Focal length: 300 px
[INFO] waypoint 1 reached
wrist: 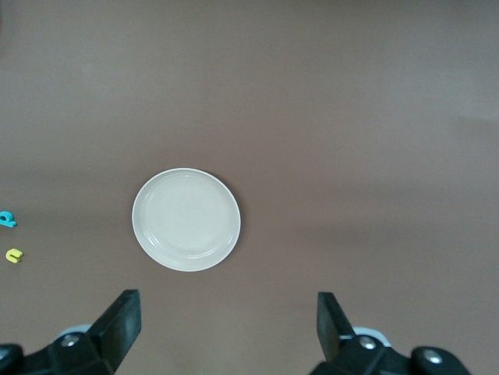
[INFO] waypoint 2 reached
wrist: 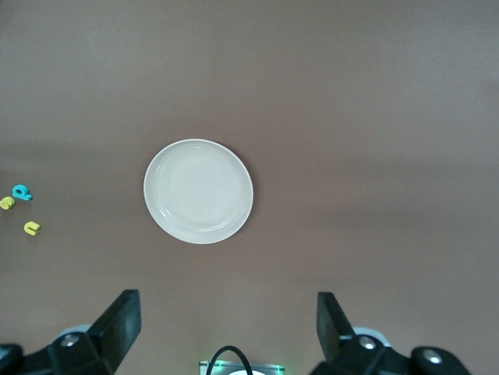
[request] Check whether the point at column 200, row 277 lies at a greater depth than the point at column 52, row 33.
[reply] yes
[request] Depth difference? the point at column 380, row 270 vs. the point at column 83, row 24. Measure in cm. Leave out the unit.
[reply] 11.0
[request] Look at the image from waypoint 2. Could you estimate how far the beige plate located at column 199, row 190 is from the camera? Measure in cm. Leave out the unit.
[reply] 56.4
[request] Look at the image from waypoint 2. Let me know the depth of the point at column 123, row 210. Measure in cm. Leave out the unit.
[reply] 58.8
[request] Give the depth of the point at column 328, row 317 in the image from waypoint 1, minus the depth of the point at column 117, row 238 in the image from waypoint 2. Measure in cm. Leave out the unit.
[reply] -48.2
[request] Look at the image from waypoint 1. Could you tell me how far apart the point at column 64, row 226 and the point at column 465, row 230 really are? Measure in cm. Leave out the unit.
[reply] 77.8
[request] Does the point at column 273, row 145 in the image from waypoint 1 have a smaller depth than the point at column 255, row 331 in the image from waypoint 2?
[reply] yes
